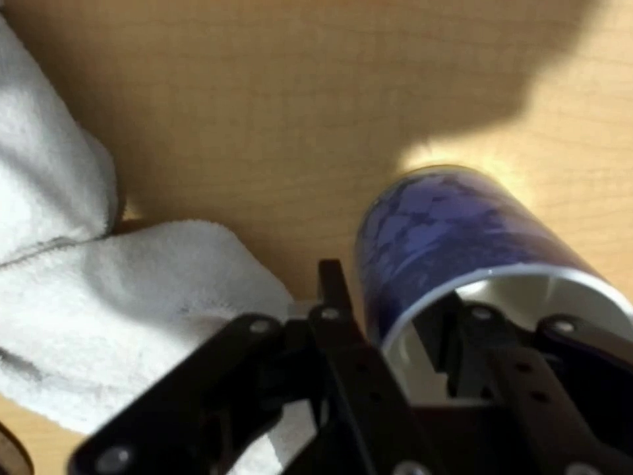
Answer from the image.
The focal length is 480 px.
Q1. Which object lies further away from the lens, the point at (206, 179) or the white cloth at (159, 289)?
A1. The point at (206, 179)

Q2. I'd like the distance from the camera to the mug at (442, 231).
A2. 160 millimetres

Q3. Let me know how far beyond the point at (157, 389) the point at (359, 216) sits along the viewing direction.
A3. 133 millimetres

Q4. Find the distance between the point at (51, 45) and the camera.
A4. 190 millimetres

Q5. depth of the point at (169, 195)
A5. 220 millimetres

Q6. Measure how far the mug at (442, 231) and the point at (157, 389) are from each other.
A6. 102 millimetres

